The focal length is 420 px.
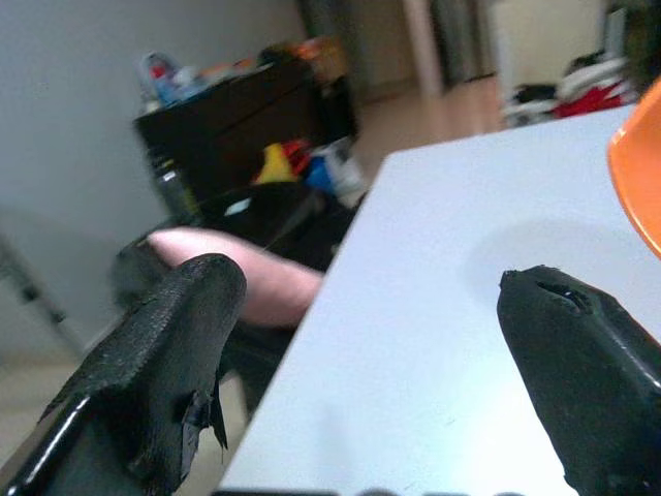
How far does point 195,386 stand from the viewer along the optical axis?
7.3 cm

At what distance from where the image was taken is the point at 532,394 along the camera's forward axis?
87 mm

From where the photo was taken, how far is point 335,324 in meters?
0.372

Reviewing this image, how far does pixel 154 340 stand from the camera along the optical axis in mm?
64

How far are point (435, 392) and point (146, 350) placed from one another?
0.248m

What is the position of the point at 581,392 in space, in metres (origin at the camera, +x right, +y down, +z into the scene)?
(0.042, 0.024, 0.071)

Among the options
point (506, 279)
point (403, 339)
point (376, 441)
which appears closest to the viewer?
point (506, 279)

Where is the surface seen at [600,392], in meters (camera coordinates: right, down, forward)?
(0.042, 0.023, 0.067)

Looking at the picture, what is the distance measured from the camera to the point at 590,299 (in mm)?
74

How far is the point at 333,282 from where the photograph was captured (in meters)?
0.434

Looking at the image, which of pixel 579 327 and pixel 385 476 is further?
pixel 385 476

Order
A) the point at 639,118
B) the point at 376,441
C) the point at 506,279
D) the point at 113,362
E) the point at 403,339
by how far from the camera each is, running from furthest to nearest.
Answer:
the point at 403,339 → the point at 376,441 → the point at 639,118 → the point at 506,279 → the point at 113,362

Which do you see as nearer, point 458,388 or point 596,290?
point 596,290

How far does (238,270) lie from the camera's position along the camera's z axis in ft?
0.341

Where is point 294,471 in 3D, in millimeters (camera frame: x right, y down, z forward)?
(-25, 136, 257)

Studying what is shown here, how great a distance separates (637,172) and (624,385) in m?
0.165

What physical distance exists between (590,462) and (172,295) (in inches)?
3.02

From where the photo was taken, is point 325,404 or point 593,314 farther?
point 325,404

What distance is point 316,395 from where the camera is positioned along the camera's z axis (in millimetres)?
305

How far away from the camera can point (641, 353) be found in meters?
0.062

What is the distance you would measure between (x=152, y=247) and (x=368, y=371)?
0.562 metres

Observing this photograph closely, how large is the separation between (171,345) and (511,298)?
7.4 centimetres

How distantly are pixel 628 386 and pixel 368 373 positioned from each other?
10.16 inches
